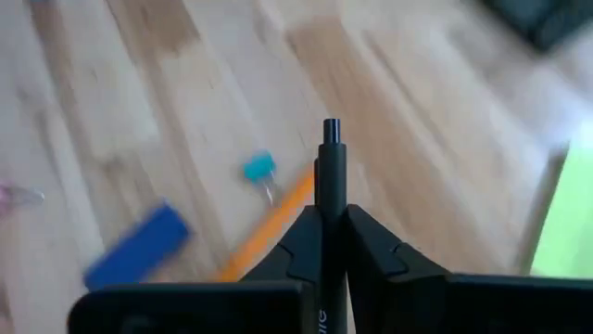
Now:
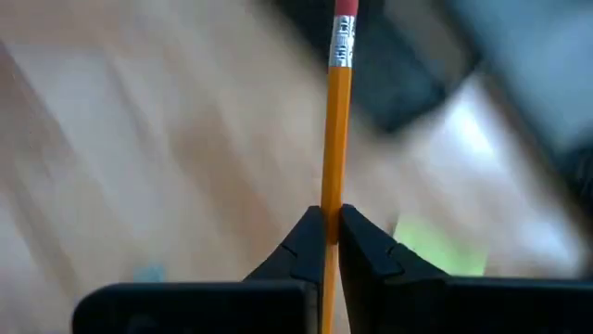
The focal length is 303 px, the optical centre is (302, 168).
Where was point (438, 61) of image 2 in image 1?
out of view
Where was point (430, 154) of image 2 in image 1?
out of view
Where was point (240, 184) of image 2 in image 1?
[357, 69]
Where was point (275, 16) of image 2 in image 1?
out of view
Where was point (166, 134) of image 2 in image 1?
[281, 18]
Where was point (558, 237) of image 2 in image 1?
out of view
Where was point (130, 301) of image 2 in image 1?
on the gripper
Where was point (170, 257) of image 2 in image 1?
[276, 132]
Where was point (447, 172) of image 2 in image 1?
out of view
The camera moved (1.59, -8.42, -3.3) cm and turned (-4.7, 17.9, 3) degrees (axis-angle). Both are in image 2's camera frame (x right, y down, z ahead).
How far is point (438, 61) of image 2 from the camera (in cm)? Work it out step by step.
Same point in image 1: out of view, so can't triangulate
Depth ≈ 29.8 cm
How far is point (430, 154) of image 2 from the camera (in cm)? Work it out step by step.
Same point in image 1: out of view, so can't triangulate
Depth ≈ 26.6 cm
